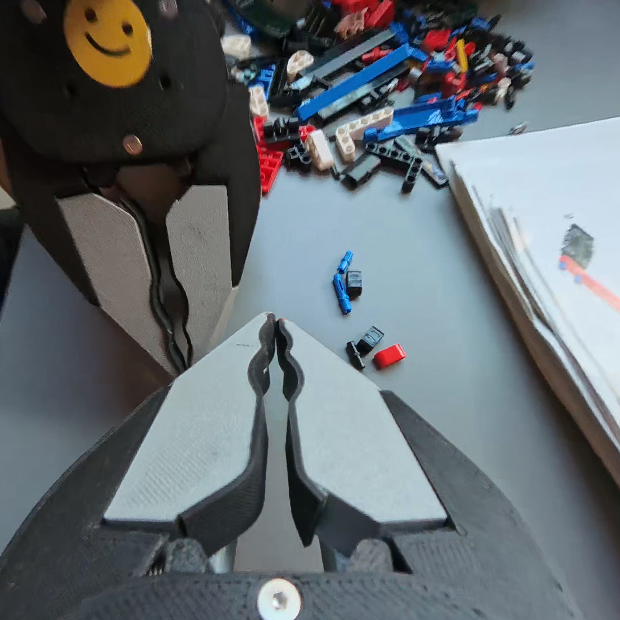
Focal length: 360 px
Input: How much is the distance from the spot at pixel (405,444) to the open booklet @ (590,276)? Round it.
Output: around 19 centimeters
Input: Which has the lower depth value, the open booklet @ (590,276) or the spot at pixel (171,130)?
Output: the spot at pixel (171,130)
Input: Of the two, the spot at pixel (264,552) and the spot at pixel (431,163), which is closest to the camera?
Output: the spot at pixel (264,552)
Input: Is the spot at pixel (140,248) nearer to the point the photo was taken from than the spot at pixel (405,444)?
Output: no
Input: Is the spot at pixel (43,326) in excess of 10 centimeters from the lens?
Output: yes
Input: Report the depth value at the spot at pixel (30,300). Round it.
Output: around 20 centimeters
